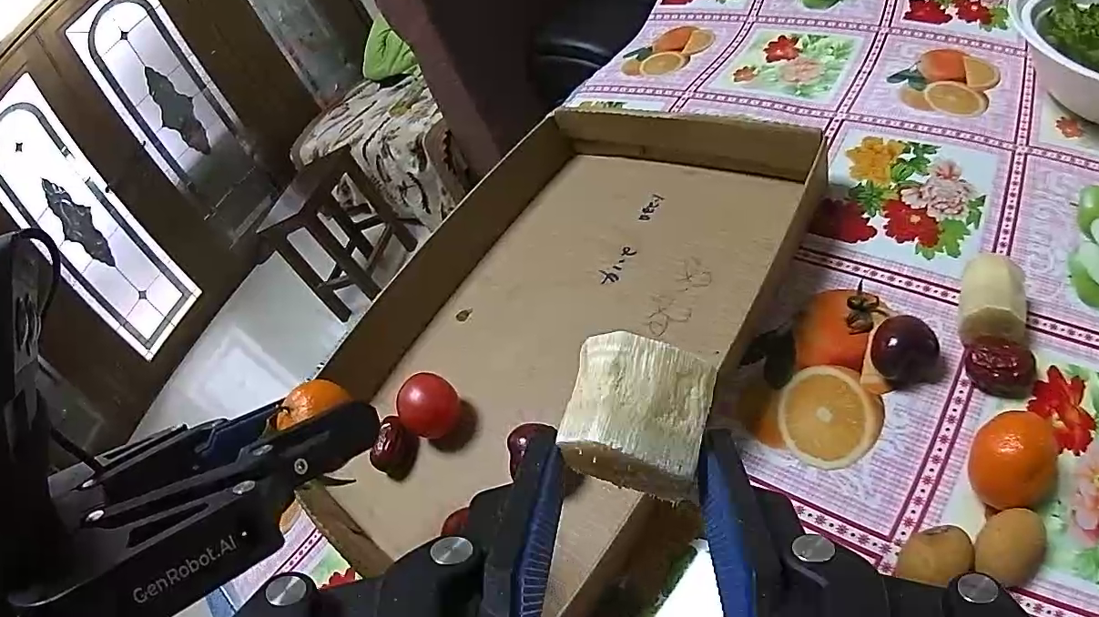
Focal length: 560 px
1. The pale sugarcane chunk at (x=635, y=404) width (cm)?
2.9 centimeters
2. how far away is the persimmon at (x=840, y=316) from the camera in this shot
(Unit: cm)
24.9 centimeters
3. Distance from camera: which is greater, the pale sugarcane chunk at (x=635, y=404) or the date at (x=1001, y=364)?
The date
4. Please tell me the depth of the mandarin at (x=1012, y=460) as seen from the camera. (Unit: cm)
15.1 centimeters
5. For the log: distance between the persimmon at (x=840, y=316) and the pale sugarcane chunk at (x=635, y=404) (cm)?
16.8 centimeters
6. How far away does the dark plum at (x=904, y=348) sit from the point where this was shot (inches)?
8.1 inches
